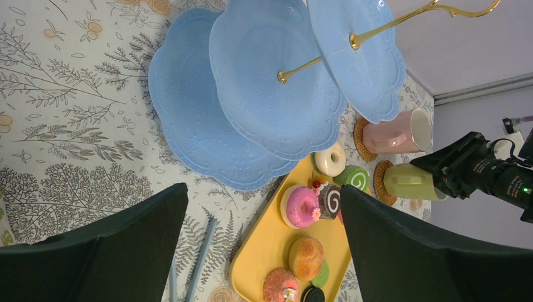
Planning a pinch grasp on the orange bun @ column 306, row 257: how wide is it? Give it in centimetres.
=> 5.5 cm
How far is the pink doughnut @ column 301, row 206 from me, looking through this camera? Give it in centimetres.
=> 41.7 cm
camera to the stand @ column 245, row 170 distance pls
Give it in centimetres.
=> 38.9 cm
Distance of the stand @ column 245, row 170 relative to the orange bun @ column 306, row 257? Give it in centimetres.
=> 16.2 cm
